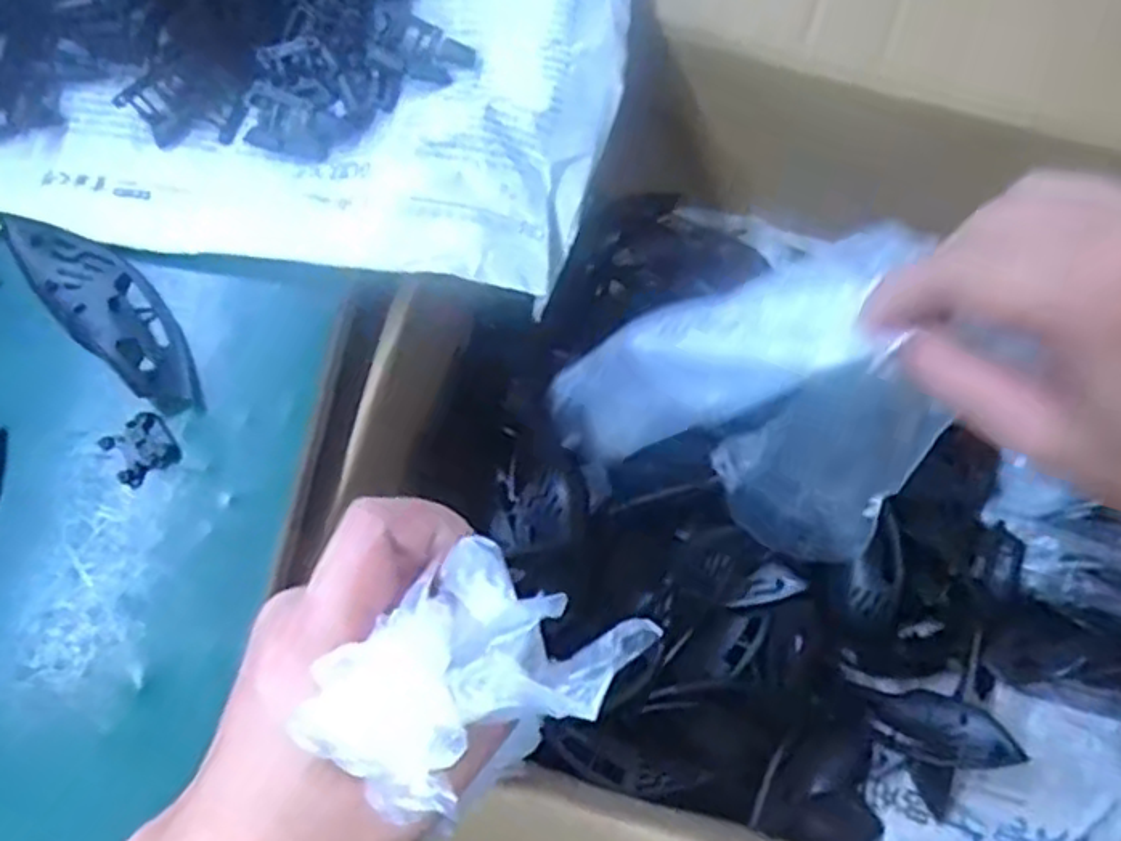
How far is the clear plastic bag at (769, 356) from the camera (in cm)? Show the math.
Edge pixels: (553, 415), (952, 415)
Physical size ≈ 15.5 cm
Size in pixels = 952 − 553 = 399 px
Focal length ≈ 910 px
Depth = focal length × physical size ÷ size in pixels = 910 × 15.5 ÷ 399 = 35.4 cm
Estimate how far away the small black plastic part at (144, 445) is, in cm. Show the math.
Edge pixels: (117, 477), (176, 440)
Physical size ≈ 2.8 cm
Size in pixels = √((176 − 117)² + (477 − 440)²) = 70 px
Depth = focal length × physical size ÷ size in pixels = 910 × 2.8 ÷ 70 = 36.4 cm
